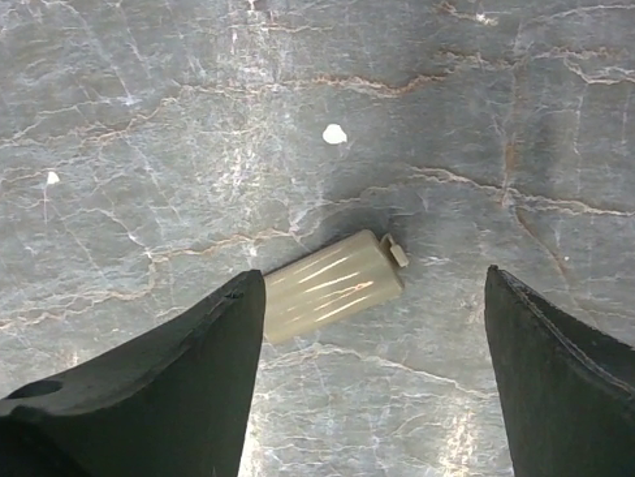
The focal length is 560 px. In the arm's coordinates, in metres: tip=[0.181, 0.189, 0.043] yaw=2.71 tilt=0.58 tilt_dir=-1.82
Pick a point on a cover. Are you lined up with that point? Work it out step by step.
Cover: pixel (331, 288)
Spot straight below the gripper: (386, 239)
Offset right in the picture: about -0.018 m
Offset up in the picture: about -0.017 m
Picture right, in the arm's axes = (cos(yaw), sin(yaw)) = (cos(2.71), sin(2.71)) = (-0.908, 0.418)
Picture up, in the arm's axes = (-sin(yaw), cos(yaw)) = (-0.418, -0.908)
Move = offset right * picture right + offset up * picture up = -0.018 * (-0.908, 0.418) + (-0.017) * (-0.418, -0.908) = (0.023, 0.008) m
Goal = tip + move = (0.181, 0.189) + (0.023, 0.008) = (0.204, 0.197) m
Distance to move = sqrt(0.023^2 + 0.008^2) = 0.024 m
Lined up (within 0.02 m)? 0.024 >= 0.02, so no
